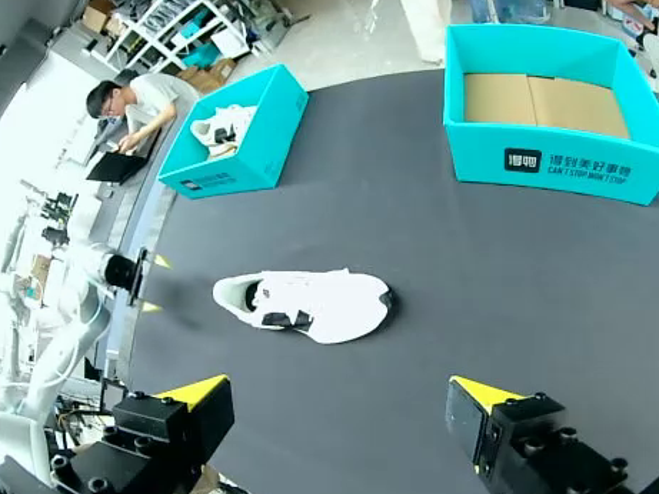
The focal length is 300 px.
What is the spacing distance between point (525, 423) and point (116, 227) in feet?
5.292

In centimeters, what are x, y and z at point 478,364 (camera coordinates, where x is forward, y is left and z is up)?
(35.8, -20.7, -16.2)

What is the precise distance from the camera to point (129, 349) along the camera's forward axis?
80.4cm

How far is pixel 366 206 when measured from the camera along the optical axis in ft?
1.770

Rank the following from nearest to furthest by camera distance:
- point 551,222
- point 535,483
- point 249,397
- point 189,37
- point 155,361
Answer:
point 535,483
point 551,222
point 249,397
point 155,361
point 189,37

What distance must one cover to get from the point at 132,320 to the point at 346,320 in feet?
2.687

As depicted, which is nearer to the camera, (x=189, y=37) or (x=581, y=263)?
(x=581, y=263)

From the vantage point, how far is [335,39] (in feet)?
7.714

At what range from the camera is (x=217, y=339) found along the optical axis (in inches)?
23.87

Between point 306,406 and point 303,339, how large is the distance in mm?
119

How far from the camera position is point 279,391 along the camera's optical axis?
49.0 cm

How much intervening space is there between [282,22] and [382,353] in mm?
3824

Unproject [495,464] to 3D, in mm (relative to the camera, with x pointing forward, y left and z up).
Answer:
(64, -51, -66)

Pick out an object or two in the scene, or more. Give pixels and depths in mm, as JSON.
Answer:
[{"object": "shoe", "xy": [308, 304], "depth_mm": 478}]

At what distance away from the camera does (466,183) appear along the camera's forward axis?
1.510 ft

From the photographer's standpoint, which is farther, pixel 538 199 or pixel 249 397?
pixel 249 397

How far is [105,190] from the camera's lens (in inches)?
63.24

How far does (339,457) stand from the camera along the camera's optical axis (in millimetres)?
396
